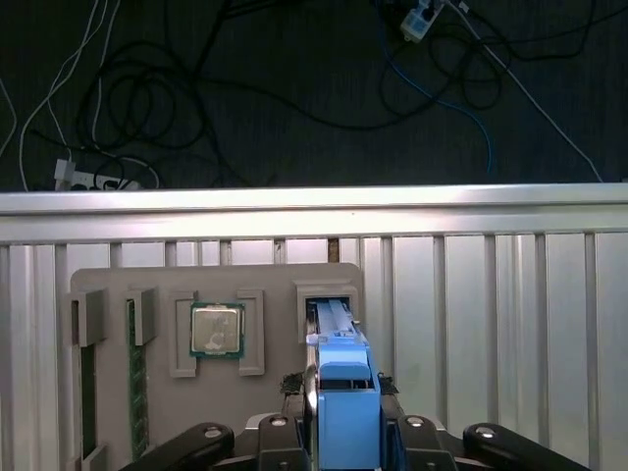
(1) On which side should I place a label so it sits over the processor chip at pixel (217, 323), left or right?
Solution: Left.
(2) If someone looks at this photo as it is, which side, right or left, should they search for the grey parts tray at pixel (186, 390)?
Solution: Left.
